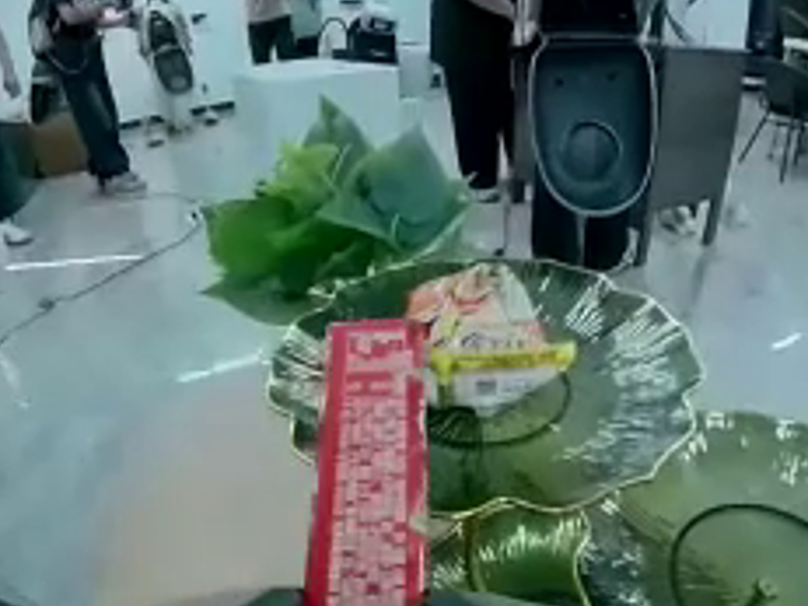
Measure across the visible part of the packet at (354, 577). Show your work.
True span ≈ 2.6 cm
Endpoints: (307, 575), (426, 582)
Span in pixels = √((426 − 307)² + (582 − 575)²) = 119 px
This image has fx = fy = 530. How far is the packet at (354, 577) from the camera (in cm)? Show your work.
Distance = focal length × true span ÷ span in pixels = 530 × 2.6 ÷ 119 = 11.6 cm
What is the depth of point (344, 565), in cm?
11.0
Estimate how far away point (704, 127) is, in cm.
153.5
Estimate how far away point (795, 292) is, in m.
1.560
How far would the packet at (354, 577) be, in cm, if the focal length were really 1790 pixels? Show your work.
Distance = focal length × true span ÷ span in pixels = 1790 × 2.6 ÷ 119 = 39.1 cm
